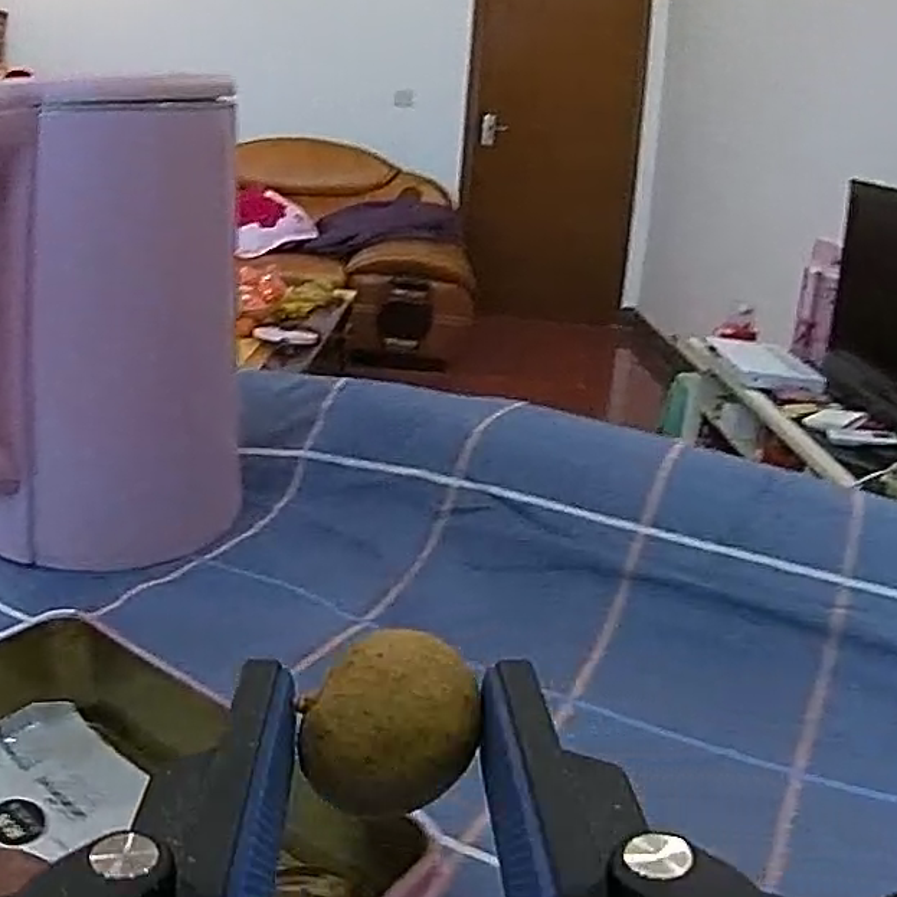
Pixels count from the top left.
1. If the small tan round fruit near (388, 736) is to end up where the pink kettle is now, must it go left or right in the camera view?
Left.
2. Rejecting the object shown higher in the frame, which of the small tan round fruit near (388, 736) or the pink kettle would be chosen?
The small tan round fruit.
3. A robot ignoring depth compares the image sizes of the pink kettle and the small tan round fruit near (388, 736). Would it underestimate or overestimate the true size of the small tan round fruit near (388, 736) relative to the pink kettle?
Overestimate.
4. Which direction should the small tan round fruit near (388, 736) be pushed, toward the camera or away from the camera, so it ends up the same distance from the lens as the pink kettle?
Away from the camera.
5. Suppose someone mistakenly exchanged the positions of the pink kettle and the small tan round fruit near (388, 736). Would the pink kettle end up on the left or right of the small tan round fruit near (388, 736) from this camera's view?
Right.
6. Which should you avoid if you want the larger object, the small tan round fruit near (388, 736) or the pink kettle?
The small tan round fruit.
